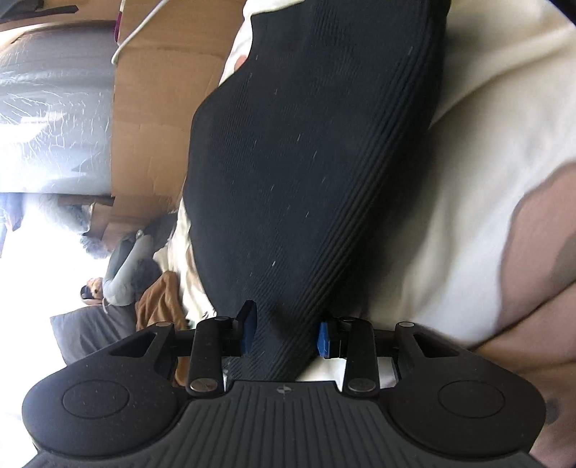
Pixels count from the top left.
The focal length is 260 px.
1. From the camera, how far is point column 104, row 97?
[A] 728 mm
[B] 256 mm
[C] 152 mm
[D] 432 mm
D
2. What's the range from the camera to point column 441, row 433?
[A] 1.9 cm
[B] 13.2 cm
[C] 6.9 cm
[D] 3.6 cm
D
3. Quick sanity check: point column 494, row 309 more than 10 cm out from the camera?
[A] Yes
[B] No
B
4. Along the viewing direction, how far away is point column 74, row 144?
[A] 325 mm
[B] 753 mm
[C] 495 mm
C
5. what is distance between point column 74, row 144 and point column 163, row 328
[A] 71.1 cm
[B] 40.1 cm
A
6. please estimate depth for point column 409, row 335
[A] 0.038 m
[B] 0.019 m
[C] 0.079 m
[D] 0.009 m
C
